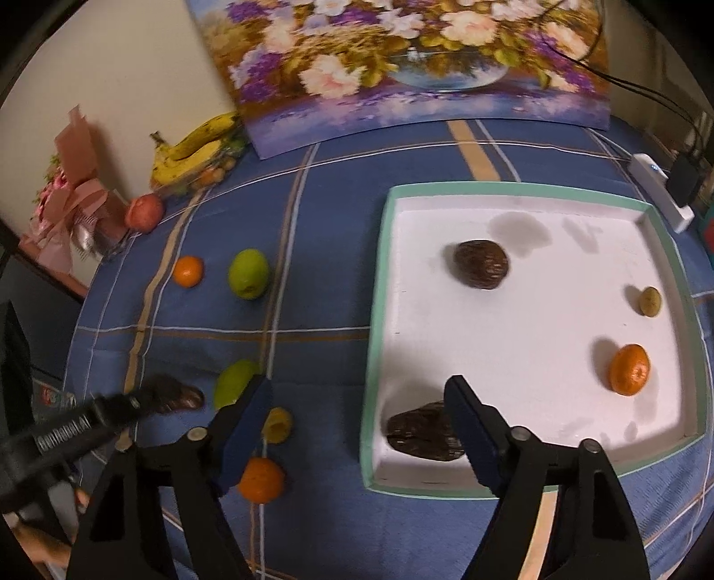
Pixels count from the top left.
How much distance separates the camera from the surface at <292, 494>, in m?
0.164
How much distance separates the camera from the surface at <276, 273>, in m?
0.256
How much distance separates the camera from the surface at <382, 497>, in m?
0.150
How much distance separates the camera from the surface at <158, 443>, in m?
0.210
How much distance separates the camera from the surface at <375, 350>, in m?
0.169
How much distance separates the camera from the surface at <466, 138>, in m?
0.272
